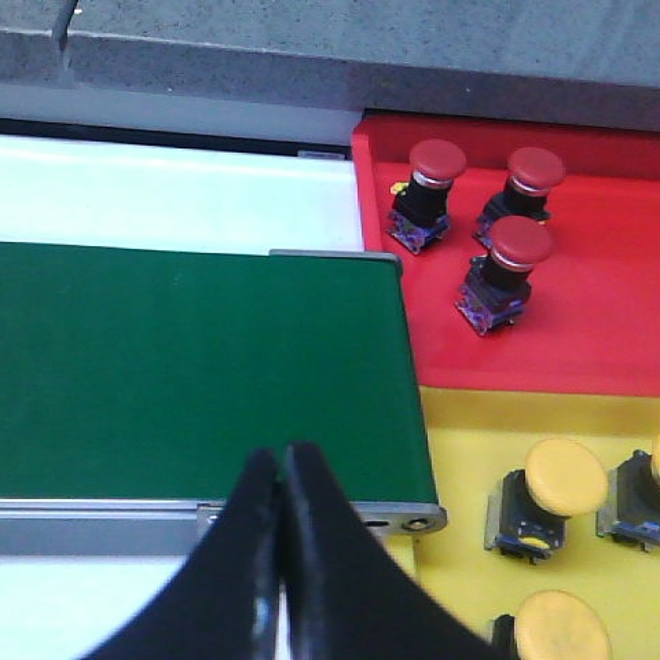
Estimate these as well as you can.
how wide would u say the yellow button seen at (565,475) is
Report lengths in inches.
Answer:
1.4 inches
Checking: how far is the yellow button seen at (565,475) from my camera right now? Report lengths in inches.
Answer:
12.2 inches
Hey, which is nearer the camera, the yellow tray seen at (657,598) or the red tray seen at (623,316)?
Answer:
the yellow tray
